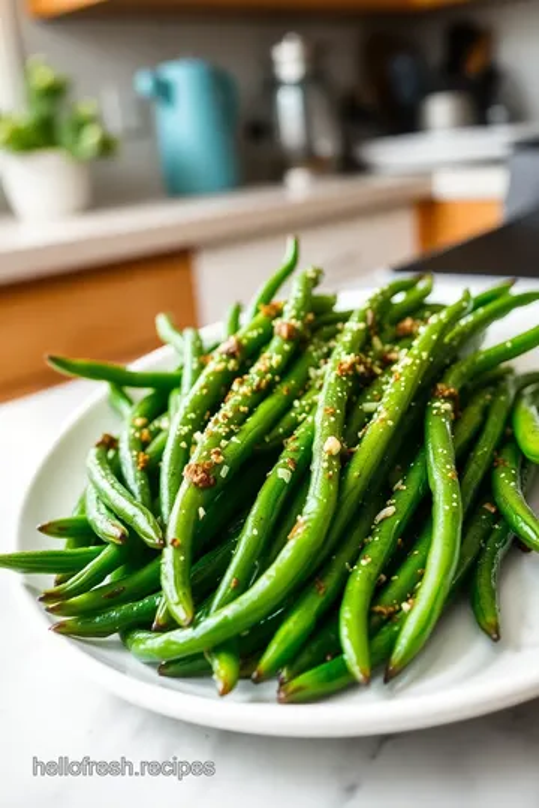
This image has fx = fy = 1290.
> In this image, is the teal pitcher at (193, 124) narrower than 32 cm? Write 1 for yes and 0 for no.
1
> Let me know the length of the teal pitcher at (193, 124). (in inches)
8.7 in
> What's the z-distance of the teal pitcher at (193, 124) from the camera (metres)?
2.091 m
